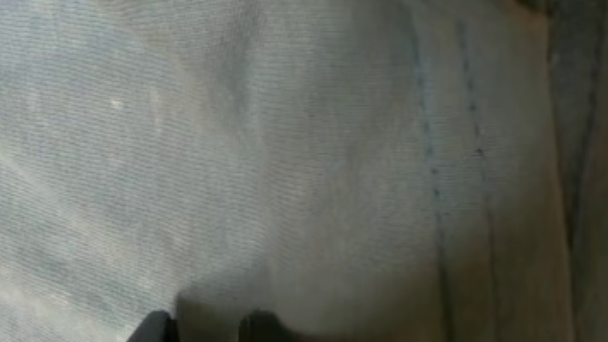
Camera distance of the spot at pixel (363, 86)?
=> 3.2 inches.
The cloth near (95, 90) — depth?
=> 3.6 inches.
How far from the camera would you say the spot at pixel (9, 332) is?
=> 4.3 inches.
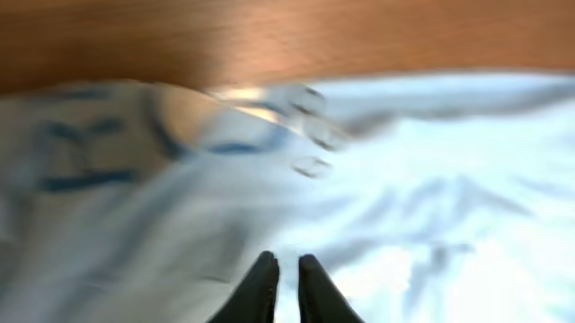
Camera distance of the spot at pixel (23, 121)?
=> 4.5 inches.
The blue cloth near (431, 180) — depth?
=> 7.1 inches.
How far from the camera would you say the spot at pixel (453, 231) is?
=> 7.9 inches.
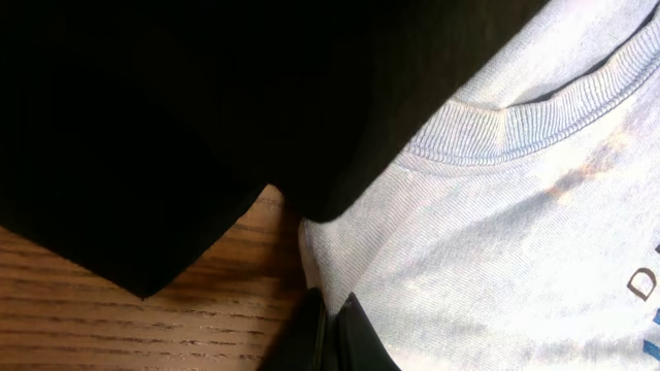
Camera distance of the light blue T-shirt near (495, 237)?
=> 5.0 inches.
The spot at pixel (279, 244) — depth?
=> 4.2 inches.
How far from the camera would you say the spot at pixel (633, 107) is?
=> 5.1 inches.
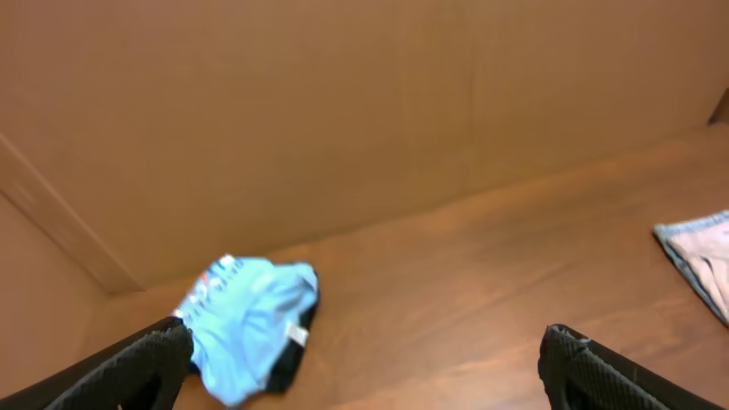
Camera distance of the shorts near (701, 251)?
=> 26.4 inches.
The spot at pixel (248, 206) — depth?
=> 30.9 inches.
How far from the camera would you say the spot at pixel (311, 75) is?
=> 24.9 inches.
